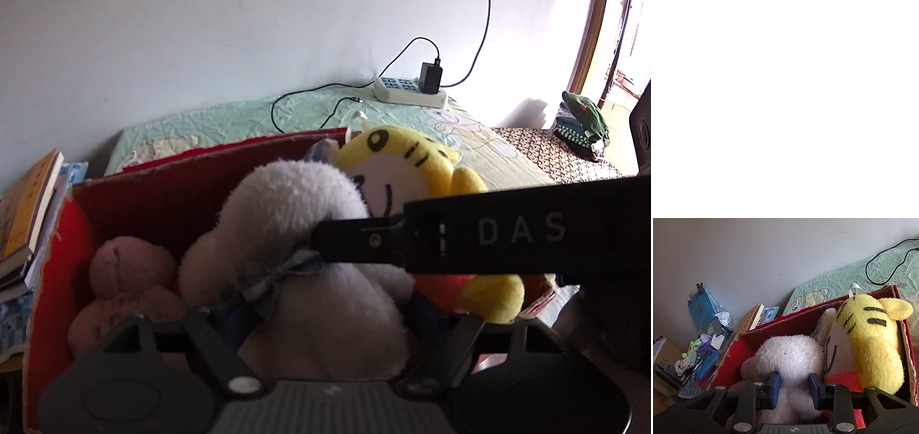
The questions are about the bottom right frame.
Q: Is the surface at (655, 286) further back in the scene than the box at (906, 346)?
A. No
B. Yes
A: B.
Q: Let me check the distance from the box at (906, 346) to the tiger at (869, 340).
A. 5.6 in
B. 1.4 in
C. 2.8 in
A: B.
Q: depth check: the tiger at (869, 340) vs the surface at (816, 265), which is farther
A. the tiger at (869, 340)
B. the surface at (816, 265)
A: B.
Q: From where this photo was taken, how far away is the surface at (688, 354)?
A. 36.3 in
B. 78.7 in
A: A.
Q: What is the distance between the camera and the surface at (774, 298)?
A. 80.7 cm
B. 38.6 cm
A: A.
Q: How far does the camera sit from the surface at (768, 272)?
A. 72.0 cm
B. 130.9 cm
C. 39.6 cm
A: A.
